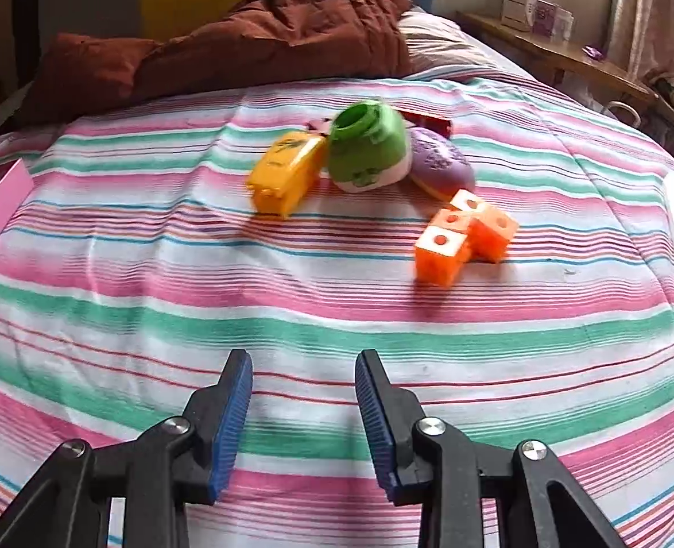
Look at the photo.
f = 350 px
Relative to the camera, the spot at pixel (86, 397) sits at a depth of 115 millimeters.
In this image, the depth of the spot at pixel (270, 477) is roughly 106 millimeters.
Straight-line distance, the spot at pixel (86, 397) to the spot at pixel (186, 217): 115 millimeters.
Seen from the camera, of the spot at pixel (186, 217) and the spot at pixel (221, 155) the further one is the spot at pixel (221, 155).
